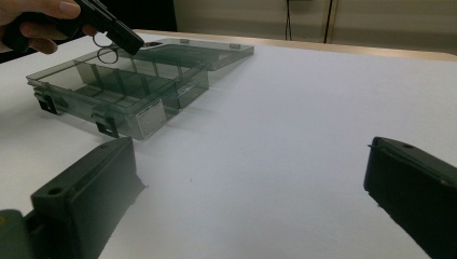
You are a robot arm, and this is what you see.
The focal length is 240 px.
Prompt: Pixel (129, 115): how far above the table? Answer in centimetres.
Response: Pixel (129, 115) is 3.5cm above the table.

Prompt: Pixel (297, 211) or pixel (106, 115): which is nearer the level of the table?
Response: The one that's lower is pixel (297, 211).

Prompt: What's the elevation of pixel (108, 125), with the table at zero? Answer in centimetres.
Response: Relative to the table, the height of pixel (108, 125) is 2.0cm.

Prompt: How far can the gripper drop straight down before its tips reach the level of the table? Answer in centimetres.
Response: The fingertips are 7.2cm off the table.

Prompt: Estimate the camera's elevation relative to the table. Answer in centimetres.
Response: The lens's height over the table is 14.6cm.

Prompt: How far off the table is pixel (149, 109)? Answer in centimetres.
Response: Relative to the table, the height of pixel (149, 109) is 2.9cm.

